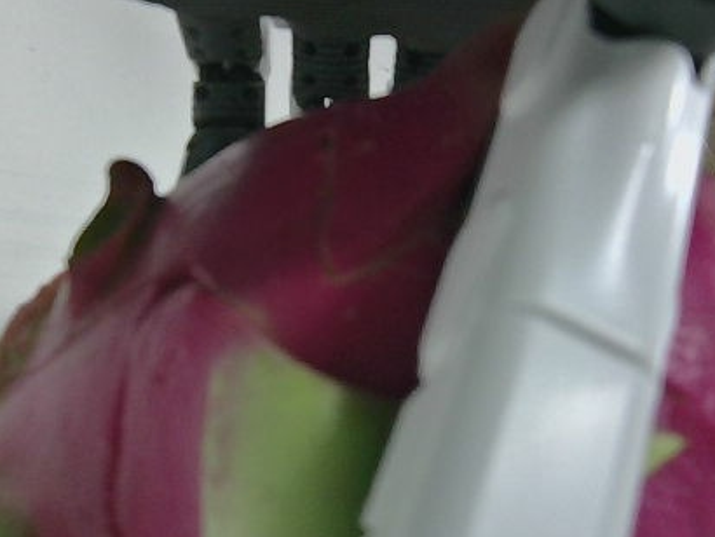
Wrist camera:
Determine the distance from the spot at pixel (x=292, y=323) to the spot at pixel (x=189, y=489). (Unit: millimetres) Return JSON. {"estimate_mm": 17}
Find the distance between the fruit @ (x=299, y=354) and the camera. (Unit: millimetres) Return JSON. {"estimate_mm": 75}
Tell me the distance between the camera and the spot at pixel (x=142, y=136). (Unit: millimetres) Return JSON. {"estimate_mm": 532}
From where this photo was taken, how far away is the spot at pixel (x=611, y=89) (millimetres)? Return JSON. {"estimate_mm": 69}
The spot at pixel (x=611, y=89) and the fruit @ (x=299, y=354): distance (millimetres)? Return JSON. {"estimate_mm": 36}
